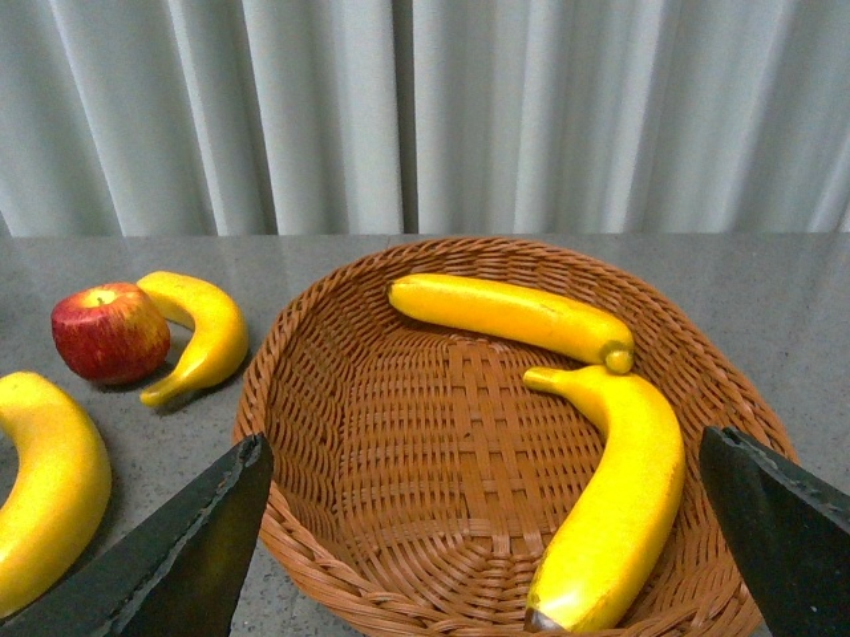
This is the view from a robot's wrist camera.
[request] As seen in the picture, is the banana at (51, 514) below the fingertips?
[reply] yes
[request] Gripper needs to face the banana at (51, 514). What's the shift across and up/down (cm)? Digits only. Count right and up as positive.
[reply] -17.7, -12.3
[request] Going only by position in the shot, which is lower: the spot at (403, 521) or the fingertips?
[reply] the spot at (403, 521)
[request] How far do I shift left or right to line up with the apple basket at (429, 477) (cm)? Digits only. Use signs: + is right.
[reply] -0.6
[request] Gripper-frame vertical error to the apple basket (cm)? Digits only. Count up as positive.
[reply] -14.5
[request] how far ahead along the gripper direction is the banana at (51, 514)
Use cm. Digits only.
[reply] 8.6
